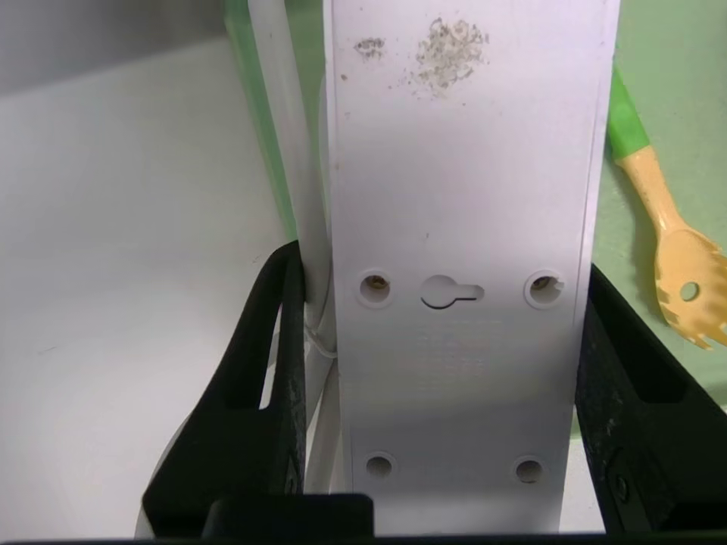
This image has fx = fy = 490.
distance camera to the strip at (457,189) ... 10 centimeters
farther item, pixel (177,258) vs pixel (589,412) ... Pixel (177,258)
pixel (494,490) observed depth ... 11 centimeters
camera-nearest of pixel (389,372) and pixel (655,487) ... Pixel (655,487)
depth of pixel (364,312) ... 10 centimeters
the strip at (457,189) distance from pixel (589,412) ... 5 centimeters
pixel (494,490) → pixel (389,372) length ... 4 centimeters
